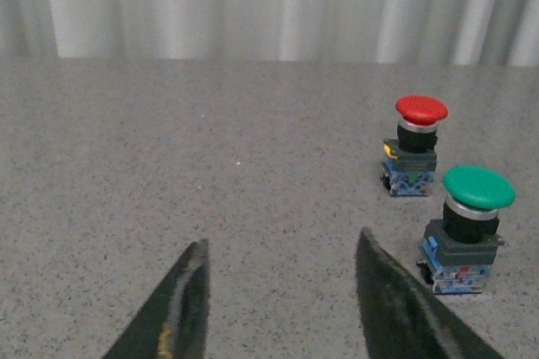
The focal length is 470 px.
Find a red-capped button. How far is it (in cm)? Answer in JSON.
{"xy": [419, 109], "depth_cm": 35.2}
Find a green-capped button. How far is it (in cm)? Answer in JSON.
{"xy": [474, 185], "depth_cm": 26.3}
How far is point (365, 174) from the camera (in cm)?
41.4
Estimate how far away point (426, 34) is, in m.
0.68
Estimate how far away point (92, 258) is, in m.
0.32
